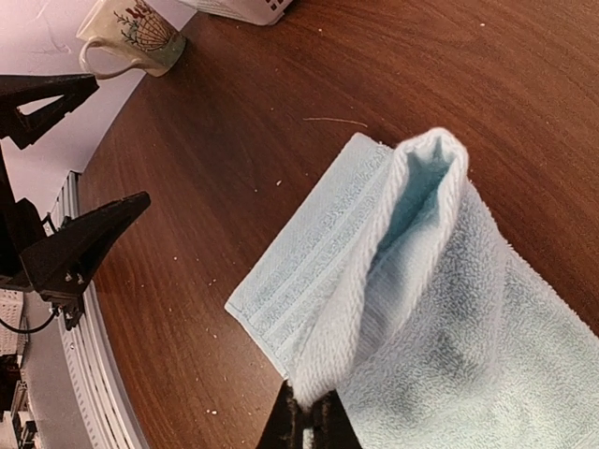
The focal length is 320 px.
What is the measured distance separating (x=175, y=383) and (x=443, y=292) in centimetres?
23.9

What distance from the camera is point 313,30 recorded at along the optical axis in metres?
0.259

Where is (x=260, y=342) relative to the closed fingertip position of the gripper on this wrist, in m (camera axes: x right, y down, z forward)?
(-0.031, 0.027, 0.112)

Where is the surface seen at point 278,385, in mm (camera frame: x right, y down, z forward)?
(-18, 111, 197)

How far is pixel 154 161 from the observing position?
0.336m

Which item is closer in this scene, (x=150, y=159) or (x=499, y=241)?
(x=499, y=241)

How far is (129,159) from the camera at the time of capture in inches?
14.71

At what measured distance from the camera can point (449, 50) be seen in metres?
0.189

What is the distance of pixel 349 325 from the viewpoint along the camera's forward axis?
0.089 meters

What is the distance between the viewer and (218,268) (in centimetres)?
24.7

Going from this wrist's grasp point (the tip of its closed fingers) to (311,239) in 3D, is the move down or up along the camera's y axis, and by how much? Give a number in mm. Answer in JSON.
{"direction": "up", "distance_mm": 44}

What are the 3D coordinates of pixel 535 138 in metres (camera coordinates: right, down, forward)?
(0.138, -0.050, 0.150)

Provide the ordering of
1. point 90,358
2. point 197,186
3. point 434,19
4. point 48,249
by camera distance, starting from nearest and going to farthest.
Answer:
point 48,249 < point 434,19 < point 197,186 < point 90,358

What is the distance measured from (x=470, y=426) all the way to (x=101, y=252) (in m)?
0.219

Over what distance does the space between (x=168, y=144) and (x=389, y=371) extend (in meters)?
0.315

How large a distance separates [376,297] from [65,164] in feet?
2.012

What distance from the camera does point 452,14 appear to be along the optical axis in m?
0.192

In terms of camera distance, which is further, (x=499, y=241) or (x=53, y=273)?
(x=499, y=241)

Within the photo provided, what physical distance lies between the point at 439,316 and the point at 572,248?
0.086m

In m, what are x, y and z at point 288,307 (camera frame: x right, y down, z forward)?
(-0.010, 0.054, 0.198)

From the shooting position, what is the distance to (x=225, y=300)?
236mm

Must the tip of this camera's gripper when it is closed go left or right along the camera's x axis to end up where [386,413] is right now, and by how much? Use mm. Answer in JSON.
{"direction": "right", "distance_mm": 42}

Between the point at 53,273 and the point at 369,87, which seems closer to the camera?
the point at 53,273

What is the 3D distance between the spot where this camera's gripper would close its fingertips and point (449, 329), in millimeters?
83

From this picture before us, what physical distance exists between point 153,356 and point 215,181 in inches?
7.09

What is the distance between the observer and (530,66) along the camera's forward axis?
0.513 feet

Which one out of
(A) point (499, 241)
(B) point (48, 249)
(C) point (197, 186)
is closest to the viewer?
(B) point (48, 249)
